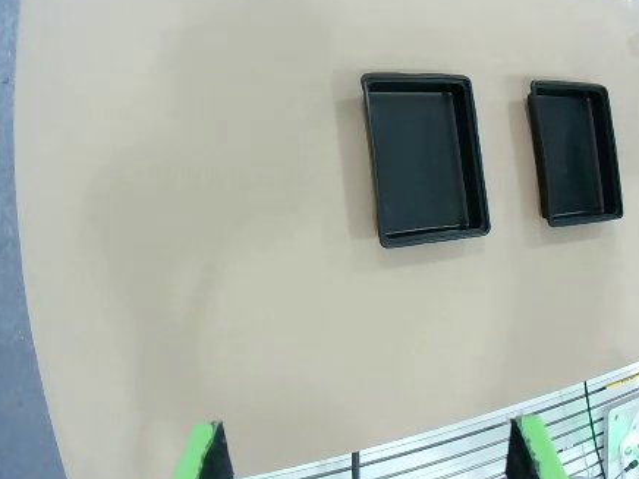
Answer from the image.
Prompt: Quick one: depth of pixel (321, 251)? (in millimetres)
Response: 564 millimetres

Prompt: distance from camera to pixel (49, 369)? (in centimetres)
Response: 48.4 centimetres

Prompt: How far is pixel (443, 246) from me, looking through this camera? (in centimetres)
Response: 60.3 centimetres

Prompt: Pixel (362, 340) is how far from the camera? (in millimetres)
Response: 574 millimetres

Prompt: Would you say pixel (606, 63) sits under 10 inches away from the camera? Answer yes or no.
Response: No

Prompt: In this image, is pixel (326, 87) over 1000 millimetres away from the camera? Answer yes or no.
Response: No

